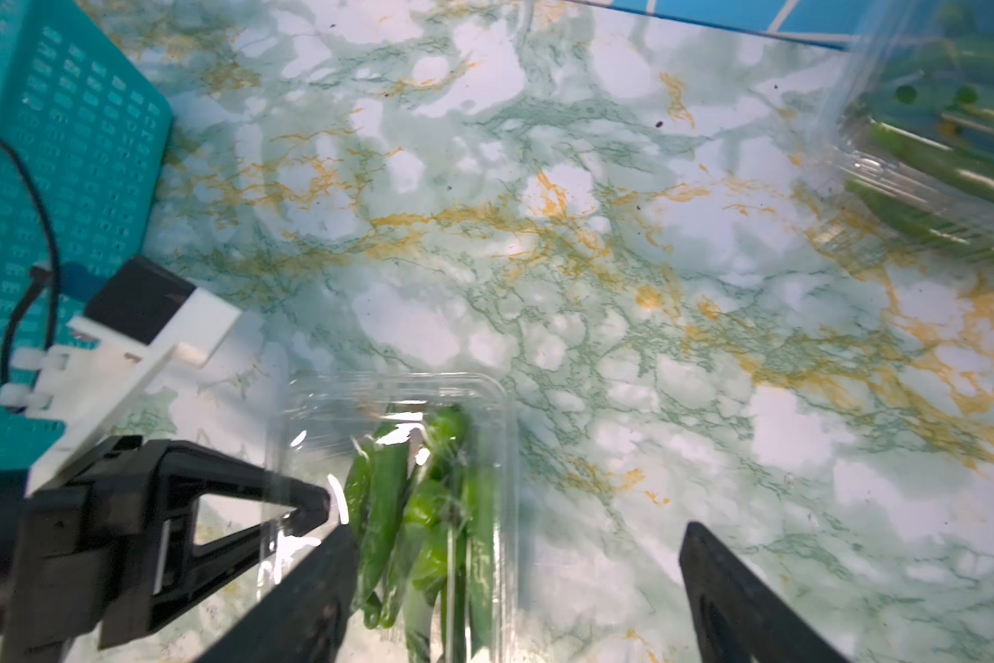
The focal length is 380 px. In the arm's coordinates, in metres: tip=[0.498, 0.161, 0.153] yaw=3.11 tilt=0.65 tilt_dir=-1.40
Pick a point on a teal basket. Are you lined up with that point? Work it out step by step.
Teal basket: pixel (89, 94)
Where the gripper would land if lowered vertically: (542, 461)
Error right in the image ≈ -0.309 m
Error up in the image ≈ 0.223 m
Image right, in the arm's axes = (cos(yaw), sin(yaw)) = (cos(3.11), sin(3.11)) = (-1.000, 0.032)
Image up, in the arm's axes = (-sin(yaw), cos(yaw)) = (-0.032, -1.000)
Move = error right · image right + error up · image up = -0.309 · (-1.000, 0.032) + 0.223 · (-0.032, -1.000) = (0.302, -0.233) m
Target = tip + move = (0.498, 0.161) + (0.302, -0.233) = (0.800, -0.072) m
Distance to move = √(0.302² + (-0.233)²) = 0.381 m
Lined up (within 0.02 m)? 0.381 ≥ 0.02, so no
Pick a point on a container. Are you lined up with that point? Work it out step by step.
Container: pixel (394, 419)
Where the gripper would land if lowered vertically: (542, 461)
Error right in the image ≈ -0.097 m
Error up in the image ≈ 0.021 m
Image right, in the arm's axes = (cos(yaw), sin(yaw)) = (cos(3.11), sin(3.11)) = (-1.000, 0.032)
Image up, in the arm's axes = (-sin(yaw), cos(yaw)) = (-0.032, -1.000)
Move = error right · image right + error up · image up = -0.097 · (-1.000, 0.032) + 0.021 · (-0.032, -1.000) = (0.096, -0.024) m
Target = tip + move = (0.498, 0.161) + (0.096, -0.024) = (0.594, 0.137) m
Distance to move = √(0.096² + (-0.024)²) = 0.099 m
Lined up (within 0.02 m)? 0.099 ≥ 0.02, so no
